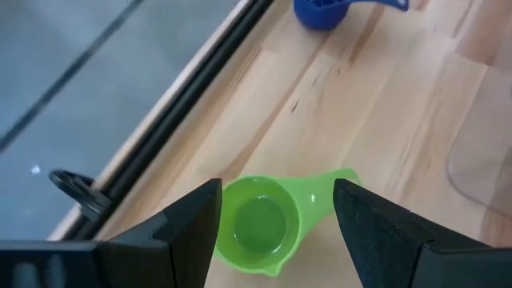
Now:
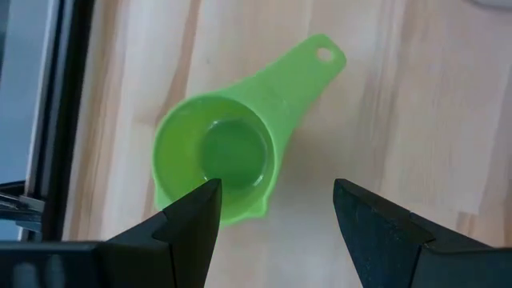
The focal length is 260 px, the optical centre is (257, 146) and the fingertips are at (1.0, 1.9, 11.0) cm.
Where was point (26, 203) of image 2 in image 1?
[95, 196]
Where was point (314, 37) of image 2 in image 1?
[344, 169]
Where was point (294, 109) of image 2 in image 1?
[318, 205]
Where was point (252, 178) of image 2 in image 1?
[272, 247]
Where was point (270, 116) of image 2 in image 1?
[301, 201]
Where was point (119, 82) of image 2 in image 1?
[201, 139]
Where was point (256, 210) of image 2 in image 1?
[271, 271]
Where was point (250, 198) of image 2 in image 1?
[268, 261]
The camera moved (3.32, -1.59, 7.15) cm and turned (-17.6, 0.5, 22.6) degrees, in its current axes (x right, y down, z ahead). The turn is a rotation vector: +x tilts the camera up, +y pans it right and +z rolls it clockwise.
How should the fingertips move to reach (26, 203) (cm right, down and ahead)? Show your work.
In image 1: (95, 196)
Lens distortion: small
Corrected for the turn = (95, 196) rotated by (17.6, -0.5, -22.6) degrees = (115, 174)
Disparity in x = 115 - 26 = 89 px
Pixels from centre = 115 - 257 = -142 px
Depth = (focal length * move right - pixels from centre * move ahead) / disparity = (260 * 3.32 - (-142) * 7.15) / 89 = (863.2 - (-1015.3)) / 89 = 1878.5 / 89 = 21.1 cm
Right of the camera ~ -19.0 cm
Down from the camera ~ 4.7 cm
From the fingertips = (right, down, depth) - fingertips = (-19.0, 4.7, 21.1) - (1.0, 1.9, 11.0) = (-20.0, 2.8, 10.1) cm
Would closing now pinch that exact spot? no
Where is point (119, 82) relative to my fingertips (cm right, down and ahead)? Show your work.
In image 1: (201, 139)
Lens distortion: small
Corrected for the turn = (201, 139) rotated by (17.6, -0.5, -22.6) degrees = (182, 82)
Disparity in x = 182 - 119 = 63 px
Pixels from centre = 182 - 257 = -75 px
Depth = (focal length * move right - pixels from centre * move ahead) / disparity = (260 * 3.32 - (-75) * 7.15) / 63 = (863.2 - (-536.25)) / 63 = 1399.45 / 63 = 22.2 cm
Right of the camera = (x - centre x) * depth / focal length = (119 - 257) * 22.2 / 260 = -11.8 cm
Down from the camera = (y - centre y) * depth / focal length = (82 - 146) * 22.2 / 260 = -5.5 cm
From the fingertips = (right, down, depth) - fingertips = (-11.8, -5.5, 22.2) - (1.0, 1.9, 11.0) = (-12.8, -7.4, 11.2) cm
Would closing now pinch that exact spot? no
